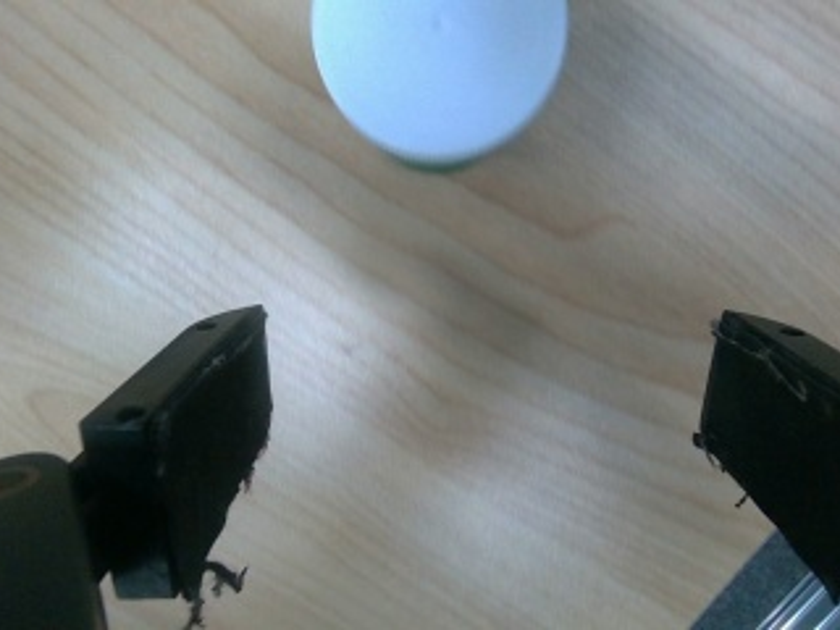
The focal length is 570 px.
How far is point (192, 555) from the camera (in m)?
0.075
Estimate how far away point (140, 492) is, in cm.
6.7
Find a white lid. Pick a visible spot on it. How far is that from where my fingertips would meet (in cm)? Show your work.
Where the fingertips would meet: pixel (474, 358), depth ≈ 11.2 cm
White lid: pixel (437, 66), depth ≈ 9.7 cm
Forward = object depth - fingertip depth = 9.7 - 11.2 = -1.5 cm
Right of the fingertips ≈ -0.7 cm
Down from the fingertips ≈ -5.1 cm
Distance = √(forward² + right² + down²) = √((-1.5)² + (-0.7)² + (-5.1)²) = 5.4 cm
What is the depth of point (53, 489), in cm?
6.2
